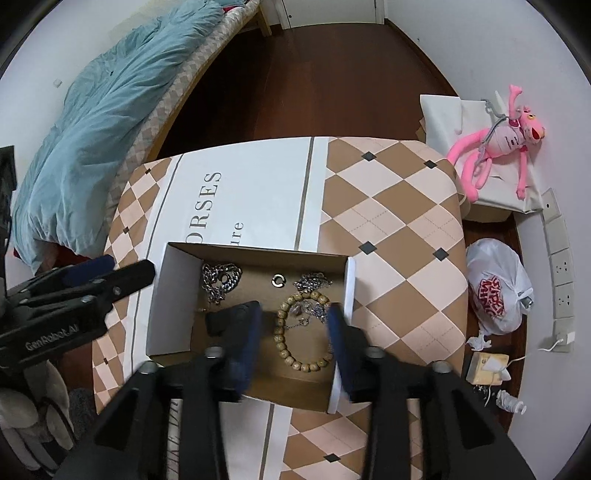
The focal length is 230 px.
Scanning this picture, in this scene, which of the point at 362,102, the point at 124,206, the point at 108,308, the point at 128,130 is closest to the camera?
the point at 108,308

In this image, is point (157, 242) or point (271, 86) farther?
point (271, 86)

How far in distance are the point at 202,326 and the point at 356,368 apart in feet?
0.71

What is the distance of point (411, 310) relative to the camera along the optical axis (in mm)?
204

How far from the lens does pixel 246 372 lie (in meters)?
0.08

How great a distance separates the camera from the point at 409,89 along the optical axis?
84.4 cm

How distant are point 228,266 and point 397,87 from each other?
1.22 meters

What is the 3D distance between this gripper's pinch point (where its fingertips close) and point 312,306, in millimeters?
100

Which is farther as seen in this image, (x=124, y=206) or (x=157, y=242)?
(x=124, y=206)

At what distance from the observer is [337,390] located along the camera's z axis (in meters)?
0.14

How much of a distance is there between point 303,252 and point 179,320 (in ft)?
0.53

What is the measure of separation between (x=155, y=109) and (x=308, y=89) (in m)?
0.81

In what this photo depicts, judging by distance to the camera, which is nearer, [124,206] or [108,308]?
[108,308]

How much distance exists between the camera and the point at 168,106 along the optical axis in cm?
48.6

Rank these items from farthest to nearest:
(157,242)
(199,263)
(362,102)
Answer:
(362,102), (157,242), (199,263)

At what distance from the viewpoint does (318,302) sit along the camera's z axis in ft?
0.72

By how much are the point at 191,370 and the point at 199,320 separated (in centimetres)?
19.6

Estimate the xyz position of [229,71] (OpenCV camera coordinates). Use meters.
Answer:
(-0.447, -1.258, 1.186)

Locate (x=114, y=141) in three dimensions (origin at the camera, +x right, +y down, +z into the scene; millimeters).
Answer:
(-404, -247, 348)

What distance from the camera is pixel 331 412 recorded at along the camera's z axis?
0.432 feet

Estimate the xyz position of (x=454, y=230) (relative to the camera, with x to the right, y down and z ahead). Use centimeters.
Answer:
(18.3, -2.4, 21.3)

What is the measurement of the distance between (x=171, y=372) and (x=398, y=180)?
27.9cm

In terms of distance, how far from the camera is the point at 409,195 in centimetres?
23.7

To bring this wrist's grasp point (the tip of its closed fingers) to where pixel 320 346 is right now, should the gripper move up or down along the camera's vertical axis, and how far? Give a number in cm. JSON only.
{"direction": "down", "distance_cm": 5.9}

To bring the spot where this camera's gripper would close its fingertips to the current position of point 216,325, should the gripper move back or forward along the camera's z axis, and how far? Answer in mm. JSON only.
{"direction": "forward", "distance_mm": 60}

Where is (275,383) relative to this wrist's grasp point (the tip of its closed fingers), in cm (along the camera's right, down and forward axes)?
(-1.8, 8.8, 5.9)

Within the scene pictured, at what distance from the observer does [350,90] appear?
0.90 metres
